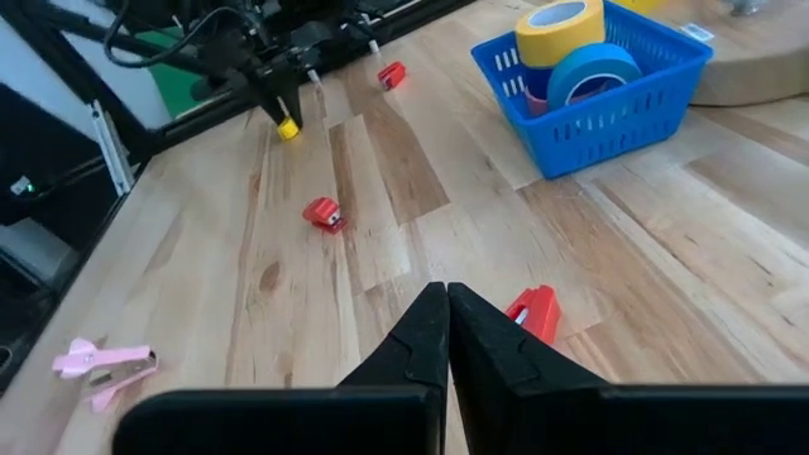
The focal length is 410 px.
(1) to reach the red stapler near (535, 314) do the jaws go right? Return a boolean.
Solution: true
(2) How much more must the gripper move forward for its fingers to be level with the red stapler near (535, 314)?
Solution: 76 mm
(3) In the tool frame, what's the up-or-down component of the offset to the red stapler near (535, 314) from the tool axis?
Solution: 53 mm down
